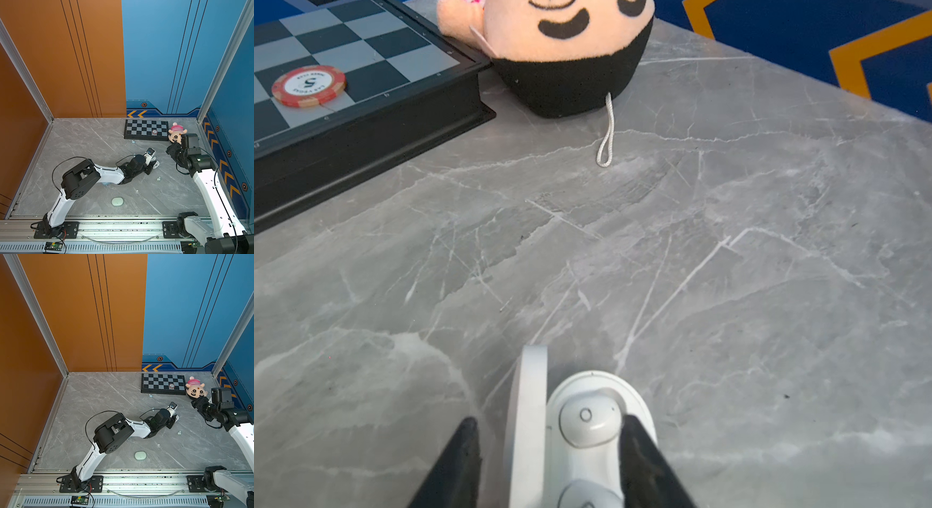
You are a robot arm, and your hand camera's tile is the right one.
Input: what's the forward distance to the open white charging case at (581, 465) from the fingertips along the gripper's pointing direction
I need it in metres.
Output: 0.010 metres.
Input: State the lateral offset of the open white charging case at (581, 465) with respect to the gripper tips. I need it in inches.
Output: Right: 0.4 inches.
